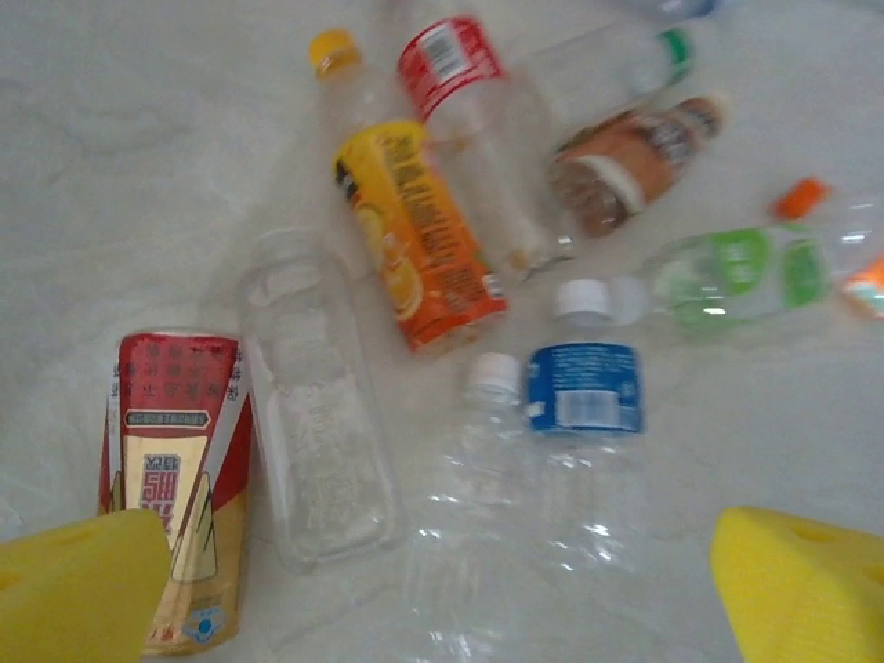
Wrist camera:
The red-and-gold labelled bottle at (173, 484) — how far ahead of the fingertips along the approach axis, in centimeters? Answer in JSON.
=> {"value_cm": 11.4}
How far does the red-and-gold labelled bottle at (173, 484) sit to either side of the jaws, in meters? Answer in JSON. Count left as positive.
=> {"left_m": 0.114}
